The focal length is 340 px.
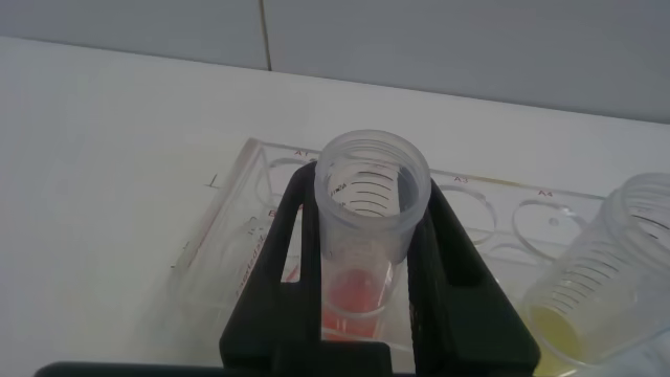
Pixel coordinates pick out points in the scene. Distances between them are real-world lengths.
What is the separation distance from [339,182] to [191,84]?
10.16 inches

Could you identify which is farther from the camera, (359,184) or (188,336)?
(188,336)

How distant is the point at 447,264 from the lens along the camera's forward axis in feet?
0.281

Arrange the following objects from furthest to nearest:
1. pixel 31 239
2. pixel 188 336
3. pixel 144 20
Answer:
pixel 144 20
pixel 31 239
pixel 188 336

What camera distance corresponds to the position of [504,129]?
280 mm

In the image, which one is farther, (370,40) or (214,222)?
(370,40)

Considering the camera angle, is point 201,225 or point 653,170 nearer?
point 201,225

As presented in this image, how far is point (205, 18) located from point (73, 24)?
0.494 ft

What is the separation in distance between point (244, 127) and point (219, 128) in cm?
2.0

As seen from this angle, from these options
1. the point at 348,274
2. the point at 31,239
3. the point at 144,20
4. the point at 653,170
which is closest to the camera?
the point at 348,274

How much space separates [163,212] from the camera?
21.9cm

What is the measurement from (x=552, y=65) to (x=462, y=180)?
5.38 inches

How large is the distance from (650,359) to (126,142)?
1.132 ft

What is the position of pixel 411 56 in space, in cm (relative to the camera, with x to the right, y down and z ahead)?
(7.0, -12.0, 29.8)

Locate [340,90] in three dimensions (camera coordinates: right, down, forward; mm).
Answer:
(8, -93, 313)

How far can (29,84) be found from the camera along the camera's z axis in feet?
1.005

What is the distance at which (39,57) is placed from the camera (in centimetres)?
33.8

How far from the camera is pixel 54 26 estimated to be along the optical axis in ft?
1.140

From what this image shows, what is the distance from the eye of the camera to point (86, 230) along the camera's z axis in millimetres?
207

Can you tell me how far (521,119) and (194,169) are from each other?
26.9cm

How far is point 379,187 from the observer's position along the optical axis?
0.121m

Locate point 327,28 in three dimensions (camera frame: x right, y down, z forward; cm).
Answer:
(-0.5, -14.2, 29.5)

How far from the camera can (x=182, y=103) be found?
29.5 centimetres
